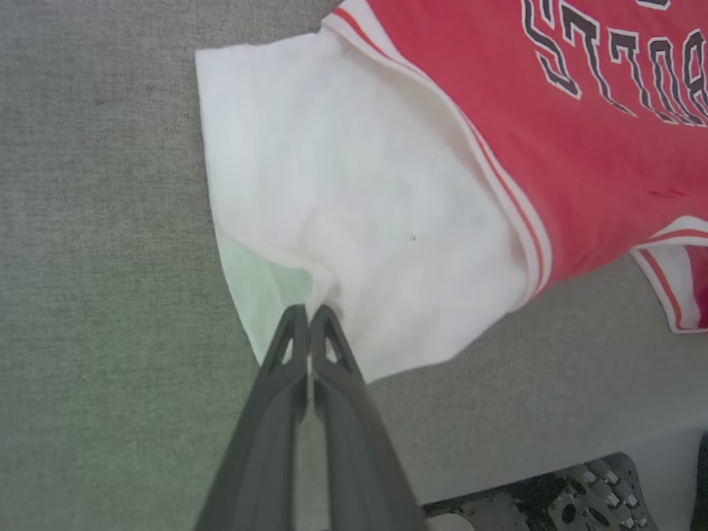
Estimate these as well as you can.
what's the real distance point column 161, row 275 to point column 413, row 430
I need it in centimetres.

About 13.0 cm.

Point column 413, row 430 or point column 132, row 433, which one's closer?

Point column 132, row 433.

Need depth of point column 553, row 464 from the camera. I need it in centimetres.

About 21.2 cm.

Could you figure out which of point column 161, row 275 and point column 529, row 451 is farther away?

Point column 529, row 451.

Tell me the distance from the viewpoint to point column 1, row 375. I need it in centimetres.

About 11.0 cm.

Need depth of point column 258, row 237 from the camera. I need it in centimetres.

About 12.9 cm.

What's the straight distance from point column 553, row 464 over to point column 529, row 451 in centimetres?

About 2.2 cm.

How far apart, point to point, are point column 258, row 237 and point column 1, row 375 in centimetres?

About 10.0 cm.

